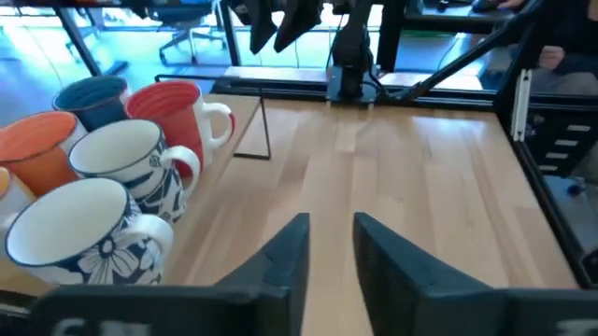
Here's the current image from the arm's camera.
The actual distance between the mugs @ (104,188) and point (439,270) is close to 10.6 in.
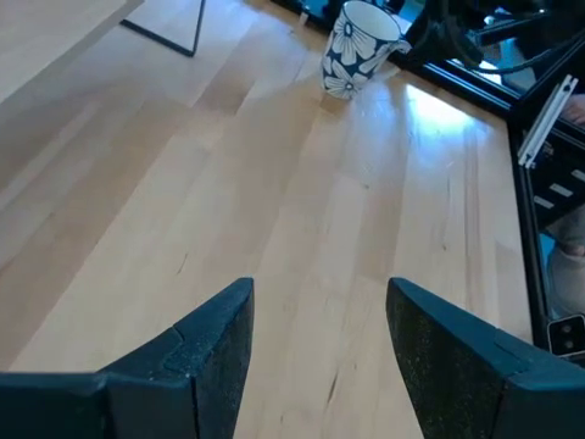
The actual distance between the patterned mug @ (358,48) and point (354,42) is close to 0.4 in.
